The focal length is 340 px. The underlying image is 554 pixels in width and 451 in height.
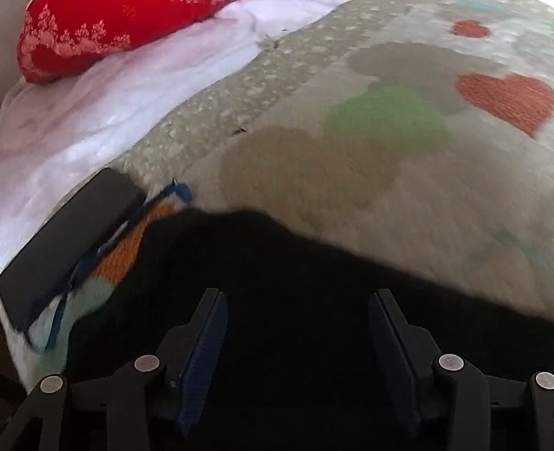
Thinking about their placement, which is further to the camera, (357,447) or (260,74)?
(260,74)

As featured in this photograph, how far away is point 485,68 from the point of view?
0.237 m

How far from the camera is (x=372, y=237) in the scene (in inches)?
6.77

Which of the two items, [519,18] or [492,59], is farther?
[519,18]

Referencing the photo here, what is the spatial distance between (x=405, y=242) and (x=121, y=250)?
18.4 cm

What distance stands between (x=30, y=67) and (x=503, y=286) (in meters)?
0.936

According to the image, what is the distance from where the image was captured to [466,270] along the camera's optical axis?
0.471 feet

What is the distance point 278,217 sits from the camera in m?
0.201

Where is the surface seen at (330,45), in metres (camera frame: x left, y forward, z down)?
(-0.058, 0.332, -0.199)

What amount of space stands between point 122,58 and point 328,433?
0.730 meters

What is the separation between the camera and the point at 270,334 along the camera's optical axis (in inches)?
5.19

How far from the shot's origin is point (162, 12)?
536mm

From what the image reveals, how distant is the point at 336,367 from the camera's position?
0.389 ft

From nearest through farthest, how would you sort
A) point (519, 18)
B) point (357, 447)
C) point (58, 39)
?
point (357, 447) → point (519, 18) → point (58, 39)

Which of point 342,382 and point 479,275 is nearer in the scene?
point 342,382

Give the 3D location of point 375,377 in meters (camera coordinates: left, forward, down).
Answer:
(-0.036, 0.113, 0.057)

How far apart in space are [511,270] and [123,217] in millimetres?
257

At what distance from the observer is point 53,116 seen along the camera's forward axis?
1.690ft

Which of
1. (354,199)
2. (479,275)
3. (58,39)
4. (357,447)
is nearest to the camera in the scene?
(357,447)

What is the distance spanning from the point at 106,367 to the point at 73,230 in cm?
15.4

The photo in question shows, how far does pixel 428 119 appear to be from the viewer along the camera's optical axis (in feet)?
0.712

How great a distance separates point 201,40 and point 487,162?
0.498m

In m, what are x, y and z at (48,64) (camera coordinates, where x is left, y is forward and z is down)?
(0.541, 0.592, -0.366)
